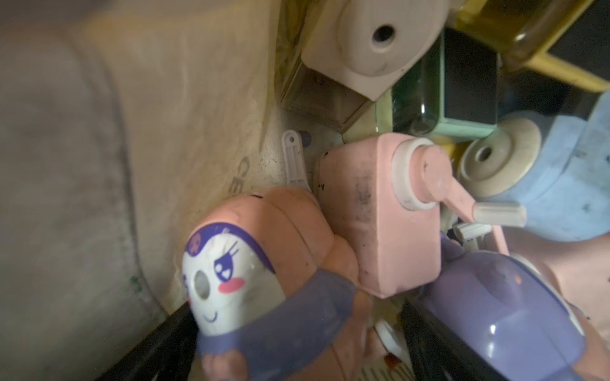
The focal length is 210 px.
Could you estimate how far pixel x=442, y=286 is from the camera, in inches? Estimated at 4.4 inches.
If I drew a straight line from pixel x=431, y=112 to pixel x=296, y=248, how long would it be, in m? It comes to 0.094 metres.
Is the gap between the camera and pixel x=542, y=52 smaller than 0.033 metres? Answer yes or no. no
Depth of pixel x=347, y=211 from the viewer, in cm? About 10.8 centimetres from the camera.
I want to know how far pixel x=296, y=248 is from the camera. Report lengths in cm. The depth is 7.6 centimetres.
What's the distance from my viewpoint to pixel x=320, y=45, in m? Its depth is about 0.081 metres.
